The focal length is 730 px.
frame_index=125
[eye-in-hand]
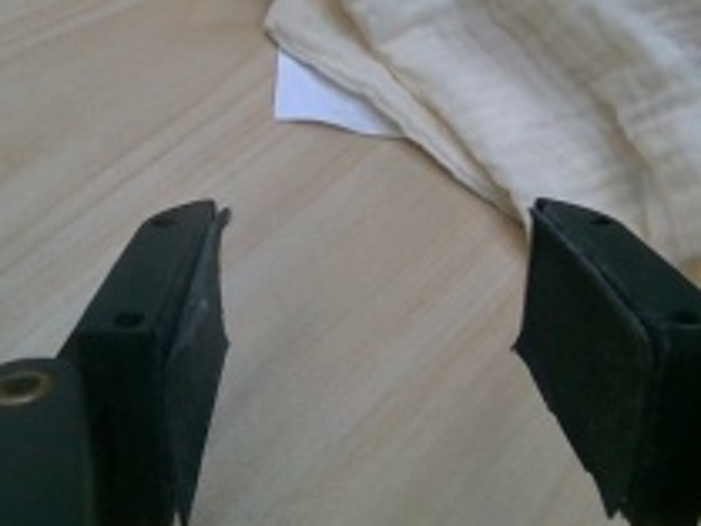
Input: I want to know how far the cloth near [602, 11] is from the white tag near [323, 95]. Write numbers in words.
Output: Eight centimetres.
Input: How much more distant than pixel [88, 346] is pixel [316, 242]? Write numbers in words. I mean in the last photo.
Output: Ten centimetres.
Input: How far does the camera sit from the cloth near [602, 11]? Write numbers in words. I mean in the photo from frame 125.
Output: Nineteen centimetres.
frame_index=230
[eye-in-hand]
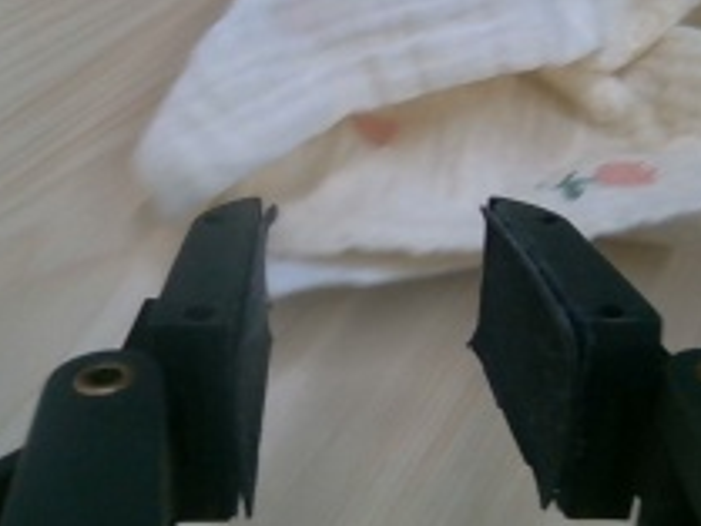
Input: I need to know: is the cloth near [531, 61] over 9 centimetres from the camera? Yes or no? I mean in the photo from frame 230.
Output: Yes.
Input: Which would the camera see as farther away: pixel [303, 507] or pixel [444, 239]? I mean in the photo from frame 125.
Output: Pixel [444, 239].
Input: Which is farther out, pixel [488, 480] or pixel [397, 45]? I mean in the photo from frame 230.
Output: Pixel [397, 45].
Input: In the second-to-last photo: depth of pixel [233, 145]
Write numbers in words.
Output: Eighteen centimetres.
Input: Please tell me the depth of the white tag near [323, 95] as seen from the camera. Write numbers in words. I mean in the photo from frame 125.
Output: Nineteen centimetres.
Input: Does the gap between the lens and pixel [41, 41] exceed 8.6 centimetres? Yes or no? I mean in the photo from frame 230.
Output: Yes.
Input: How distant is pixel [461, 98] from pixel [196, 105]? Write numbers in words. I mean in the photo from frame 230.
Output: Eight centimetres.
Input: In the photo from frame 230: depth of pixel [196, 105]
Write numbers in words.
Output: Seventeen centimetres.
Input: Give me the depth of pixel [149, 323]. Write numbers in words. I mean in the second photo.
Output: Eight centimetres.
